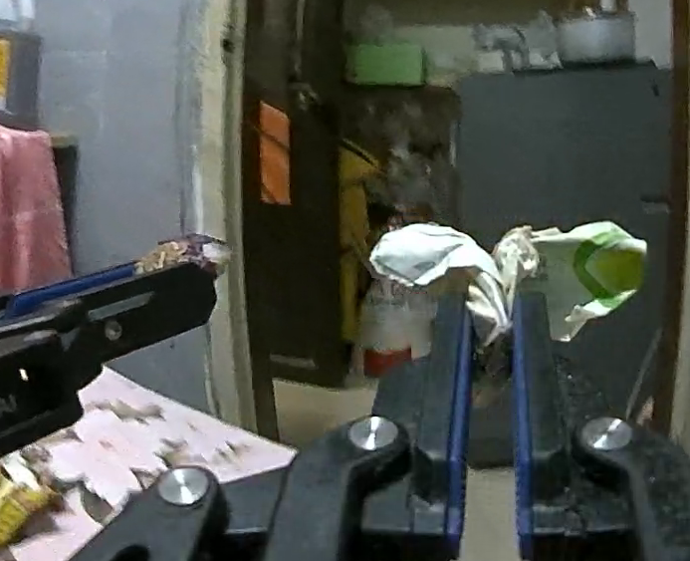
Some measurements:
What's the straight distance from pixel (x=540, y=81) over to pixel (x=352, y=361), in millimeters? Looks like 1053 mm.
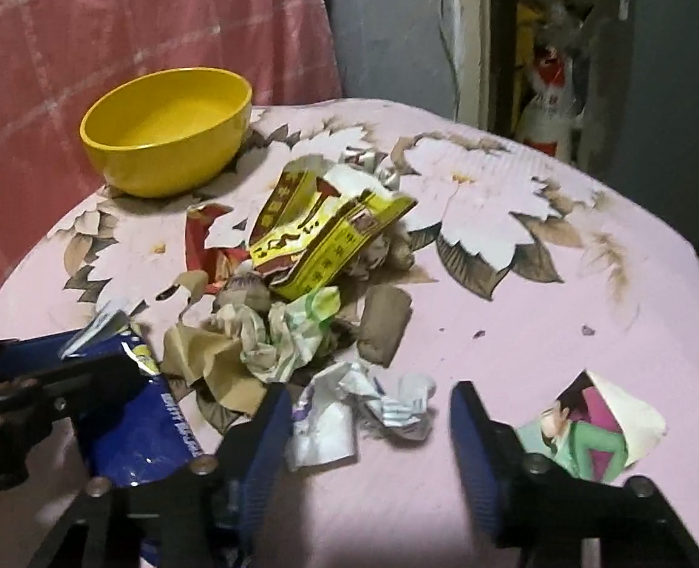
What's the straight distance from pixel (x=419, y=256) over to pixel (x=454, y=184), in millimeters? Looks like 54 mm.
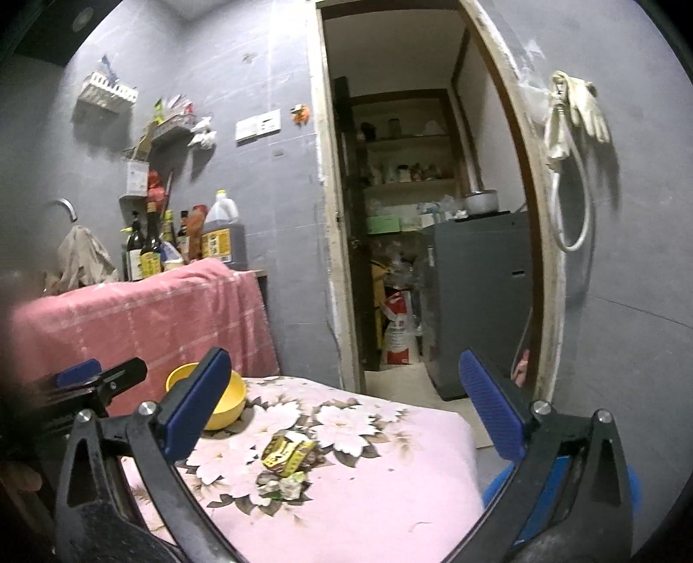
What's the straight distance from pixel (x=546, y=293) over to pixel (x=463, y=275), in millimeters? Looks like 403 mm.
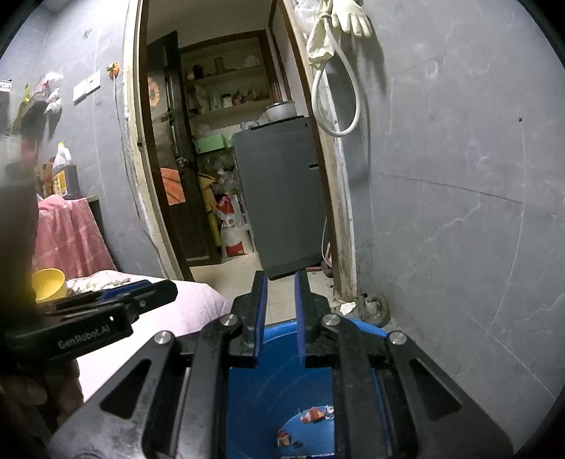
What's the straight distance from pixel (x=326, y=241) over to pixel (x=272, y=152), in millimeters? Looks like 575 mm.
